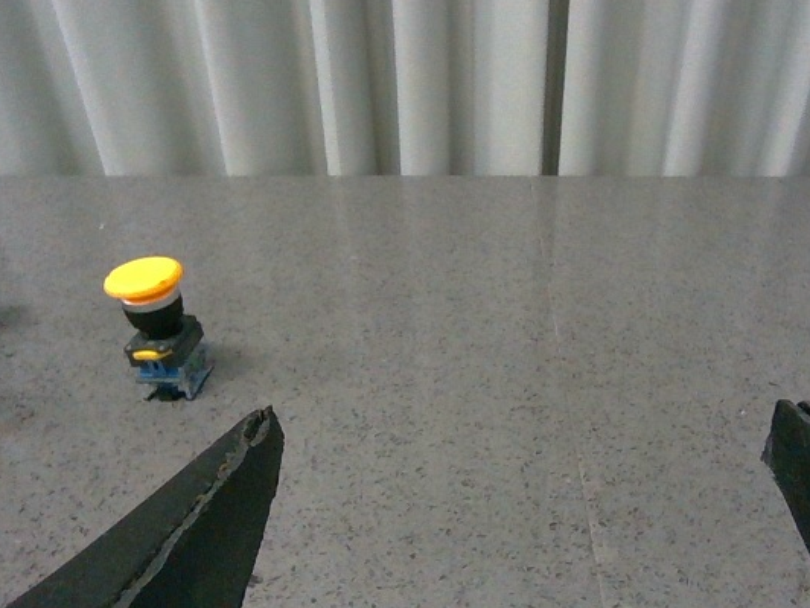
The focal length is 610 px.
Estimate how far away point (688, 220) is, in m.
0.57
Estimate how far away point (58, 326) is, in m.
0.41
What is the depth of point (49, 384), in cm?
36.0
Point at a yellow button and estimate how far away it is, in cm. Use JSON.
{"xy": [145, 279], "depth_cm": 31.6}
